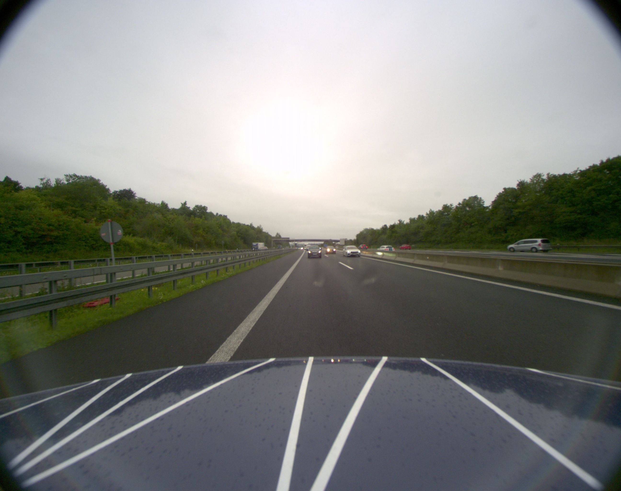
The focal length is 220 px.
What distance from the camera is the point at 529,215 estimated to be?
3746cm

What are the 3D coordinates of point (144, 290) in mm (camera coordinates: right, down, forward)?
(-4941, 1254, 6430)

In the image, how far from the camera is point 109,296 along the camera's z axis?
537 centimetres

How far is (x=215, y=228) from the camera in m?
76.6

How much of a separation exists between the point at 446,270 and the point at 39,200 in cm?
3535

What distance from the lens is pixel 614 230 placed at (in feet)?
89.4

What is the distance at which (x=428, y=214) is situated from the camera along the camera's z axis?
6628cm

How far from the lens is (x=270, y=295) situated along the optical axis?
7.57 metres

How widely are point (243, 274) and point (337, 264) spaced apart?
7.90 meters

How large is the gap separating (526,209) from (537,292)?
4287 centimetres

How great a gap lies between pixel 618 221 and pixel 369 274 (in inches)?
1526

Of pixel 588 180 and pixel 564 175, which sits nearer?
pixel 588 180

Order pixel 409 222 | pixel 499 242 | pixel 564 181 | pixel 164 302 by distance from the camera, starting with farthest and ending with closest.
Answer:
pixel 409 222 > pixel 499 242 > pixel 564 181 > pixel 164 302

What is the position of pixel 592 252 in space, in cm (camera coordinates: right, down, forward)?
(3320, 54, 2581)

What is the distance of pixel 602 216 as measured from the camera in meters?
28.7

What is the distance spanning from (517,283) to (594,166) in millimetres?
42094

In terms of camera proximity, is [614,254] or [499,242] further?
[499,242]

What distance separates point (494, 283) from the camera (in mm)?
8453

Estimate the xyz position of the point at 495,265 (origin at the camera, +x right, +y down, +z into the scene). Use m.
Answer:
(7.59, 0.71, 9.01)

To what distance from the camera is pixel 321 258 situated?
87.2 feet

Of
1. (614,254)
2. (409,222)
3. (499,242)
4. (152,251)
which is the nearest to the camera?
(614,254)

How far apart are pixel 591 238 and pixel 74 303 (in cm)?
4934
